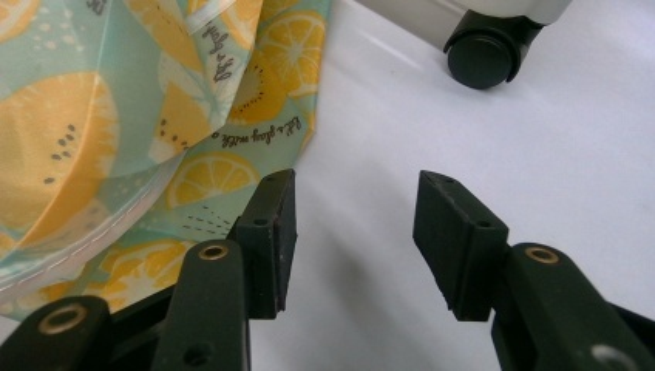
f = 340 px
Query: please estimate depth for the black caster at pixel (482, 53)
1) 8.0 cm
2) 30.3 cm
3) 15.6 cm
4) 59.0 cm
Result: 3) 15.6 cm
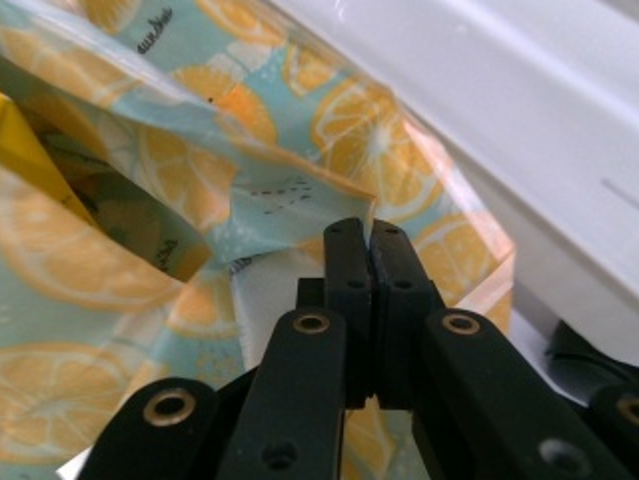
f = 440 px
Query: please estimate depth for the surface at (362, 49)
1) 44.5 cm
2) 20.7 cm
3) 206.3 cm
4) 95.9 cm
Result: 2) 20.7 cm
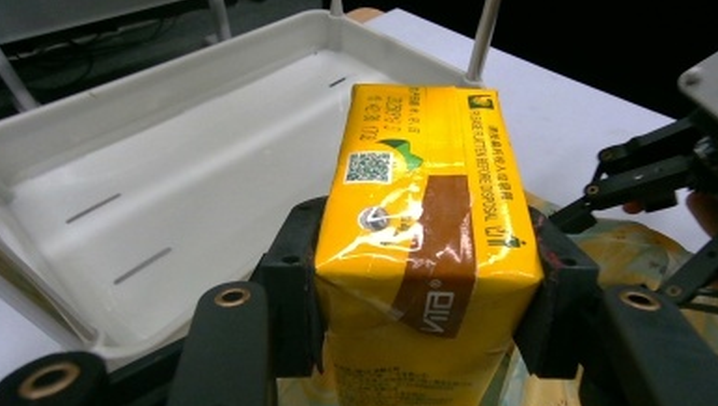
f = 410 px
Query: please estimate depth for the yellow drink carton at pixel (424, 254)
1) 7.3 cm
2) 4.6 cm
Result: 1) 7.3 cm
